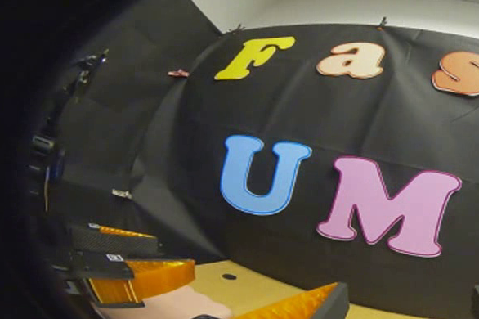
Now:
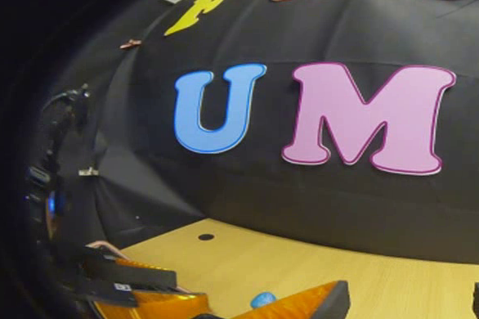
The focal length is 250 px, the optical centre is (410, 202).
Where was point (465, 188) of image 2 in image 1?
[457, 268]
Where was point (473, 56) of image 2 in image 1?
[478, 161]
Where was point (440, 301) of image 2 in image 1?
out of view
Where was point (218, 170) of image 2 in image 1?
[255, 228]
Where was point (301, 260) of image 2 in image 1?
hidden
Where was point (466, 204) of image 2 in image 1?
[457, 281]
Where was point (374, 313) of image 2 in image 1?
out of view
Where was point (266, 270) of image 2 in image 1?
hidden
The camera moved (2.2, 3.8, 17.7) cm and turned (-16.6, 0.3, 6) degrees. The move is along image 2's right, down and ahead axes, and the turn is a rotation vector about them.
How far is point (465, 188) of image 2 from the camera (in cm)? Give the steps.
Same point in image 1: (457, 268)
Lens distortion: too large to triangulate
Estimated depth ≈ 57.9 cm
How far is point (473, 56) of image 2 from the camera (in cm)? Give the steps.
Same point in image 1: (478, 161)
Lens distortion: too large to triangulate
Estimated depth ≈ 45.8 cm
